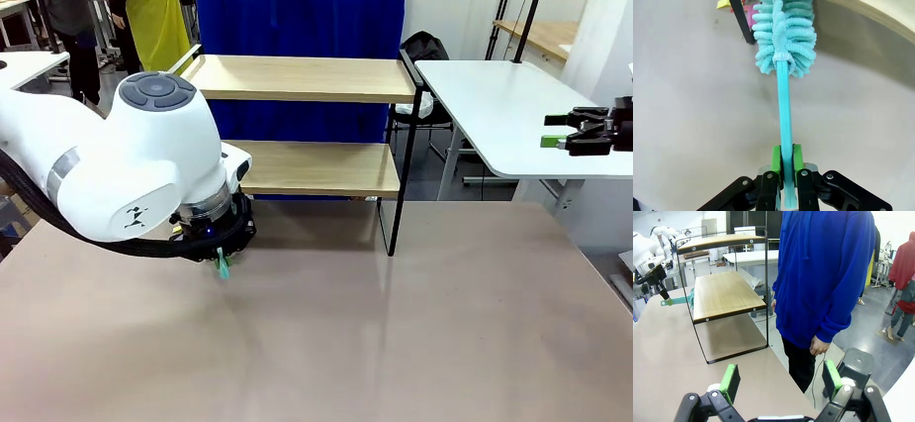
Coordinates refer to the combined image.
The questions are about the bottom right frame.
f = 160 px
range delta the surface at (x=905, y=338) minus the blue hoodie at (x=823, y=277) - 1.3 m.
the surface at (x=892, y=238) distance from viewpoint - 3.3 m.
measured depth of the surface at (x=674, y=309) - 0.7 m.
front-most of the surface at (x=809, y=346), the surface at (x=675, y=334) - The surface at (x=675, y=334).
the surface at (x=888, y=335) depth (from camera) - 1.8 m.
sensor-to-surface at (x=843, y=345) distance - 1.8 m.
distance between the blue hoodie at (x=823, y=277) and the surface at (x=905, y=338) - 2.3 m.
